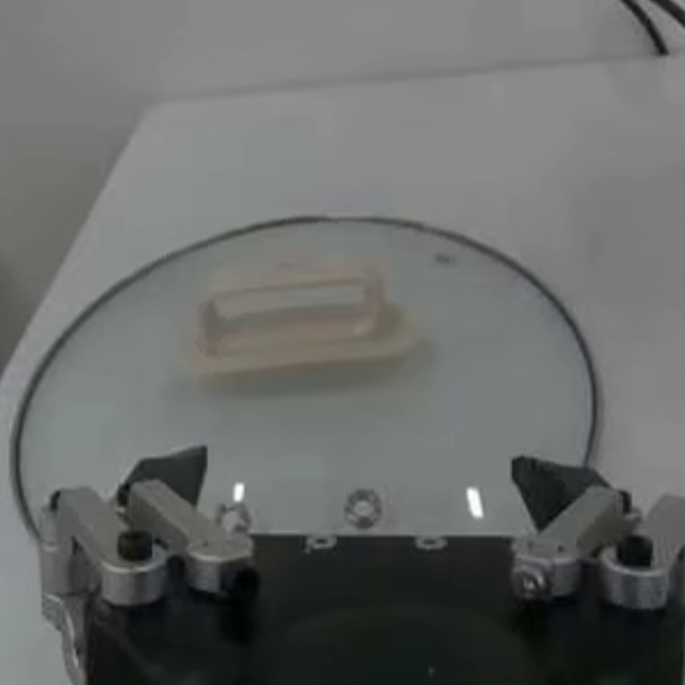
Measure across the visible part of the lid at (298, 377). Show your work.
Actual size ~ 28.3 cm
Edge pixels: (35, 377), (593, 377)
Size in the image = 593 - 35 = 558 px
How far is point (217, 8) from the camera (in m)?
0.633
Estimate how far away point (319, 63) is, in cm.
66.2
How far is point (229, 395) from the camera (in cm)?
37.2
